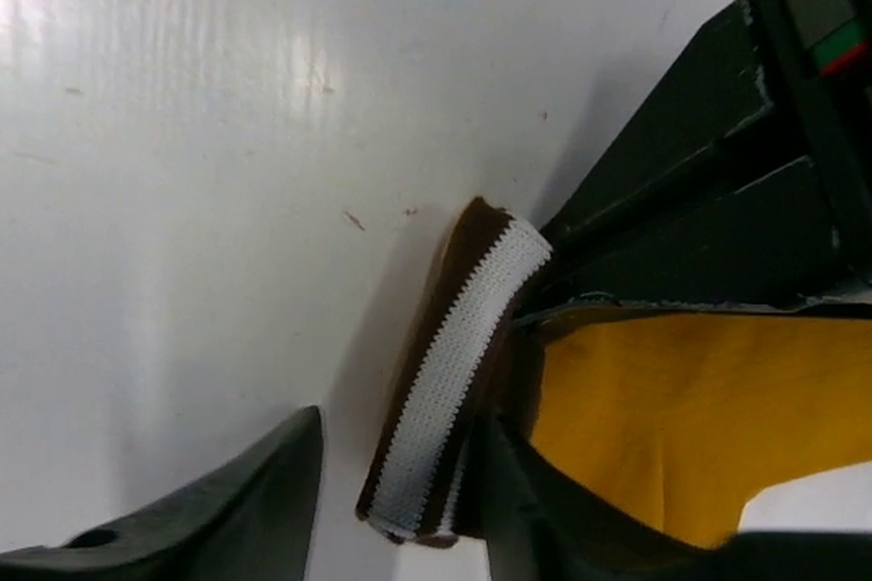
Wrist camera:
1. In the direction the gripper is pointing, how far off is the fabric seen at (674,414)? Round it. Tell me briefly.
That'd be 3 cm.
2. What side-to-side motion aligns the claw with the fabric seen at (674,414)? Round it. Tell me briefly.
Should be 8 cm right.
